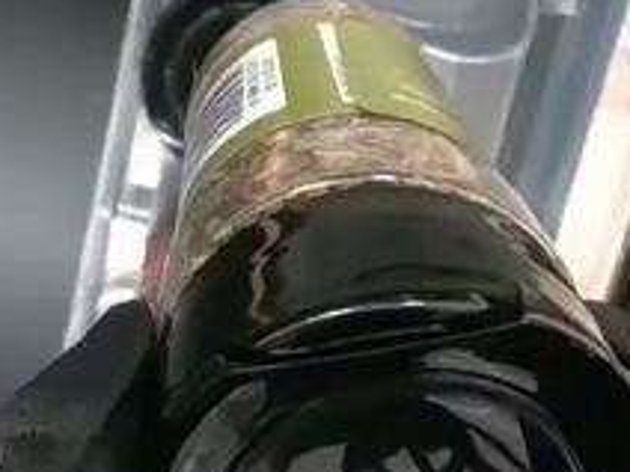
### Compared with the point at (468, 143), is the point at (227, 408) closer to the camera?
Yep.

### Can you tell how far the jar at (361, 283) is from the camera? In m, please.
Approximately 0.079 metres.

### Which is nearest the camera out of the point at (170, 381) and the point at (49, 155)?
The point at (170, 381).

